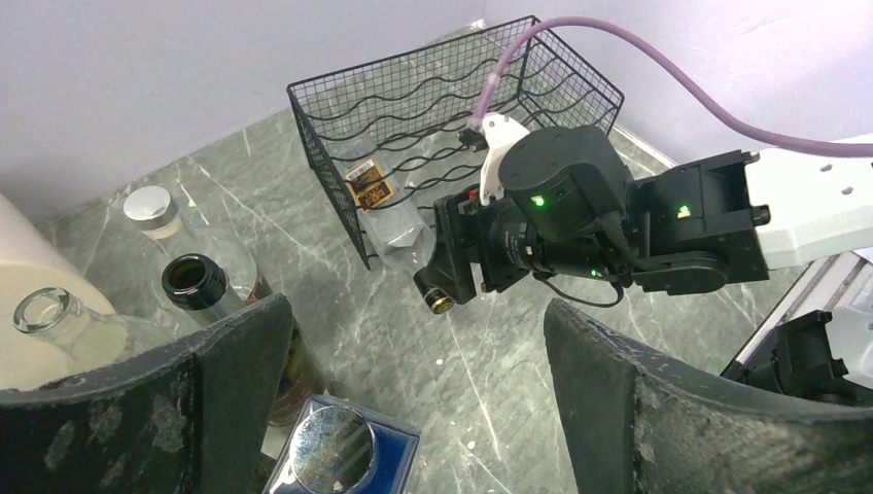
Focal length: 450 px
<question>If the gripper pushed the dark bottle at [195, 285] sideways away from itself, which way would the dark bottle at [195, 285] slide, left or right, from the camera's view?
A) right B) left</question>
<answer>B) left</answer>
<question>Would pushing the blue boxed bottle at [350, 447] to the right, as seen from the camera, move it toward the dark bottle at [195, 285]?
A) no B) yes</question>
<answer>A) no</answer>
